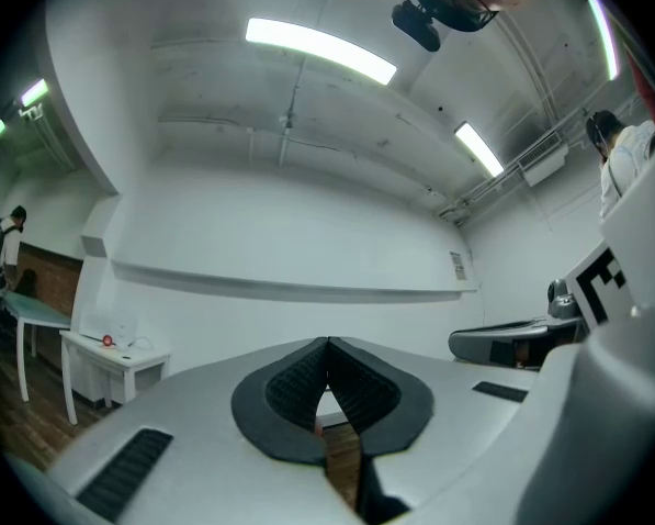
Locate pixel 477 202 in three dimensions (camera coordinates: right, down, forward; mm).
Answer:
(3084, -1194, 2578)

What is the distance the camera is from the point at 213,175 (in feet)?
4.90

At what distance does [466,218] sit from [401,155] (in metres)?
2.36

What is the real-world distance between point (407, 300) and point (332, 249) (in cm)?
123.0

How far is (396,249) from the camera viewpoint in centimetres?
208.7

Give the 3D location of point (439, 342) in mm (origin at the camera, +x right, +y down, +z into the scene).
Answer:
(1630, 1180, 2040)

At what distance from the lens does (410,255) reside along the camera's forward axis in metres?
2.17

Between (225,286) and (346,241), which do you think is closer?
(225,286)

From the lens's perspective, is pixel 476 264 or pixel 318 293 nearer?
pixel 318 293

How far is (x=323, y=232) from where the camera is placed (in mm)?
1755

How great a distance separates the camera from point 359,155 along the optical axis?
5.958 feet

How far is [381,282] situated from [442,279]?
4.201ft

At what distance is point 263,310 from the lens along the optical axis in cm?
141.7

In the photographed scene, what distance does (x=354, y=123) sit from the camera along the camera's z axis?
63.20 inches

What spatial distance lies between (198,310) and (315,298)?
1090 mm

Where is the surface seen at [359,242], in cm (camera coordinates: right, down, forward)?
(37.0, -23.6, 189.3)

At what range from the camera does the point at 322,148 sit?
5.811 ft

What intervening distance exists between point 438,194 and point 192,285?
343.4 cm

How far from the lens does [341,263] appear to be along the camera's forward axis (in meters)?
1.71

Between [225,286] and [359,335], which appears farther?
[359,335]

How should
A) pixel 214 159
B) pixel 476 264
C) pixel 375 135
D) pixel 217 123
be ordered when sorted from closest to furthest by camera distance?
pixel 217 123 → pixel 214 159 → pixel 375 135 → pixel 476 264

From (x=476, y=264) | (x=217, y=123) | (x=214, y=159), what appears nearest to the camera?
(x=217, y=123)

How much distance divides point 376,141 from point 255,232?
6.210 ft
